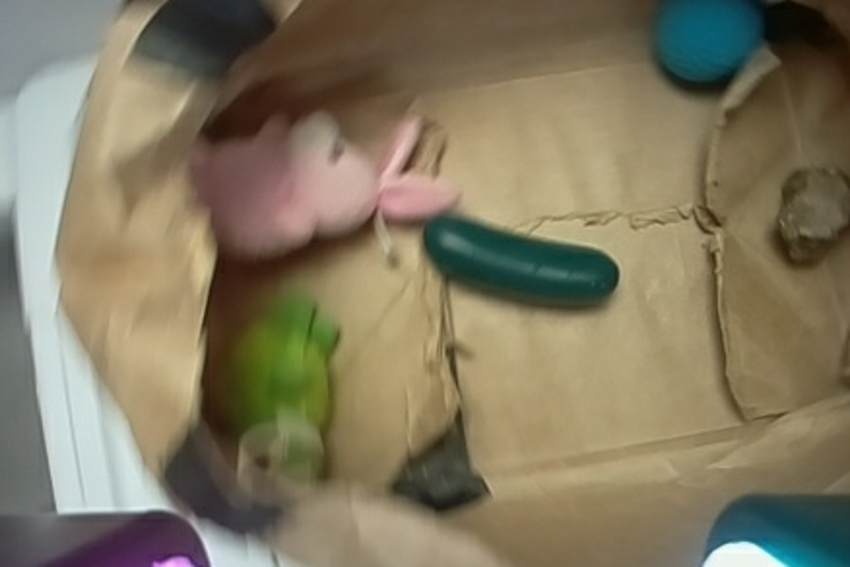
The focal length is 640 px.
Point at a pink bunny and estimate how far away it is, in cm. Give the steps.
Location: (276, 189)
Edge pixels: (307, 116), (336, 235)
Apparent size = √((336 - 307)² + (235 - 116)²) = 122 px
Actual size ≈ 4.3 cm
Depth = focal length × actual size / apparent size = 640 × 4.3 / 122 = 22.6 cm
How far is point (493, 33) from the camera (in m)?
0.256
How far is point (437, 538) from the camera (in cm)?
13.1
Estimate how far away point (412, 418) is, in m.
0.249
